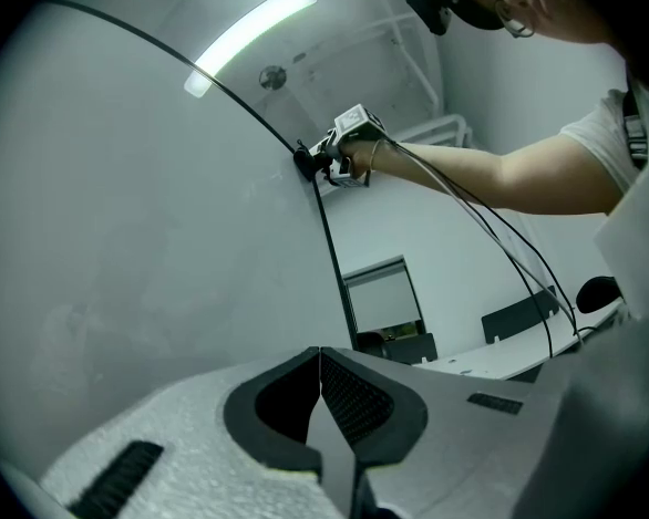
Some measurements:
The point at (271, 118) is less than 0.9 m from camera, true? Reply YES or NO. NO
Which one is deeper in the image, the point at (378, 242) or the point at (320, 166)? point at (378, 242)
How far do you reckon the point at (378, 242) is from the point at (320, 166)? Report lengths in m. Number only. 1.51
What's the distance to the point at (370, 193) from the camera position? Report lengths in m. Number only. 1.94
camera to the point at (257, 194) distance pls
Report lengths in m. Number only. 0.21
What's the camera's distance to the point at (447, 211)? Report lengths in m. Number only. 1.50
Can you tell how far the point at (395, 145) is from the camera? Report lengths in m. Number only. 0.26
